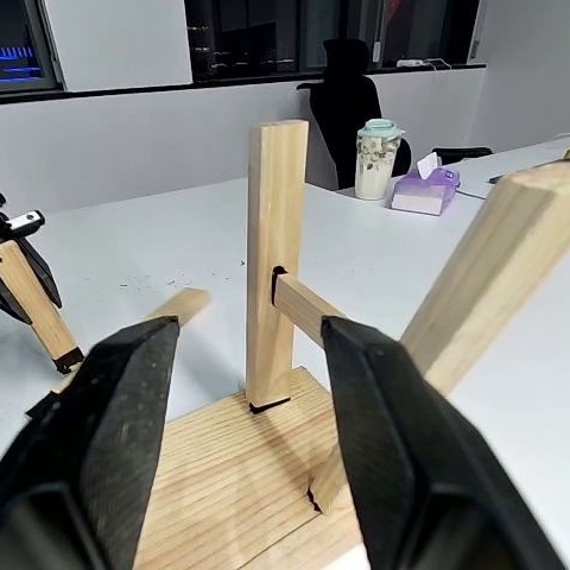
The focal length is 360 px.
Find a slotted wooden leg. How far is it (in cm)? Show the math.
Pixel: (498, 260)
Endpoints: (467, 231), (535, 289)
Apparent span = sqrt((535 - 467)^2 + (289 - 231)^2) = 89 px
True span ≈ 2.9 cm
Depth = focal length * true span / apparent span = 360 * 2.9 / 89 = 11.7 cm
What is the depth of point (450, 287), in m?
0.126
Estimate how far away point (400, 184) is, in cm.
69.4
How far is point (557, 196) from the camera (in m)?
0.094
